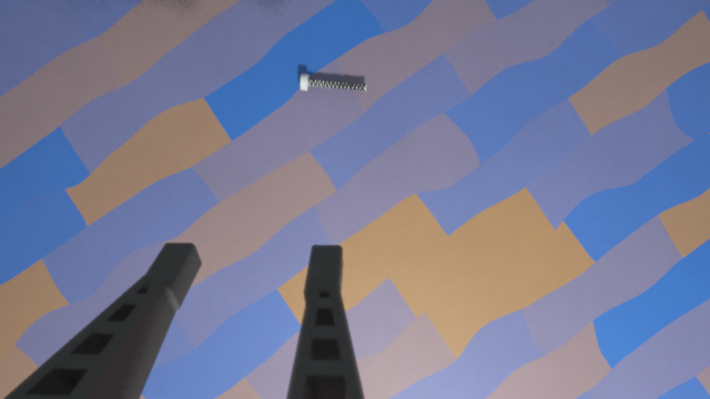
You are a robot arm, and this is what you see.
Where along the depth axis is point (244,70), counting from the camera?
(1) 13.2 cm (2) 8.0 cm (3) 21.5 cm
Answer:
3
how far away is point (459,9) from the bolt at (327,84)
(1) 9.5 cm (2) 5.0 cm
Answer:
1
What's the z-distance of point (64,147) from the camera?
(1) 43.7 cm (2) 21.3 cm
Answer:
2
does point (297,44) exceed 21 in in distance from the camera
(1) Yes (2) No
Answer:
2
